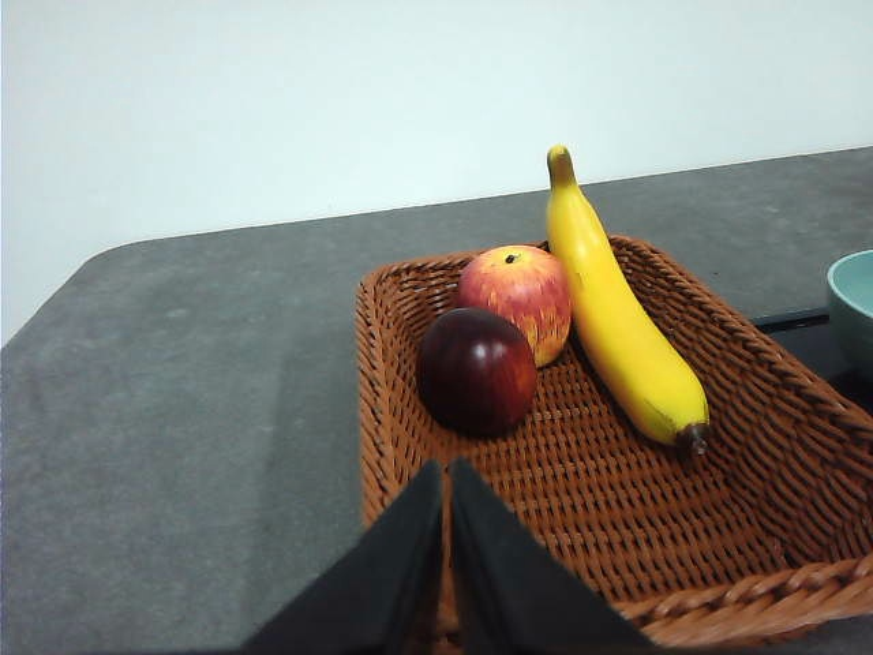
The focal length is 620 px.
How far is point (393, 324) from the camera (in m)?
0.380
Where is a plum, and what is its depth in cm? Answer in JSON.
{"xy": [476, 373], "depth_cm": 30.3}
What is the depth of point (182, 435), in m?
0.370
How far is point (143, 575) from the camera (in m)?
0.281
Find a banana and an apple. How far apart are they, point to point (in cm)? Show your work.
Banana: at (619, 318), depth ≈ 34.2 cm
Apple: at (516, 299), depth ≈ 34.8 cm
Gap across the image ≈ 5.7 cm
Depth gap = 34.8 - 34.2 = 0.6 cm
Distance = sqrt(gap across the image^2 + depth gap^2) = sqrt(5.7^2 + 0.6^2) = 5.7 cm
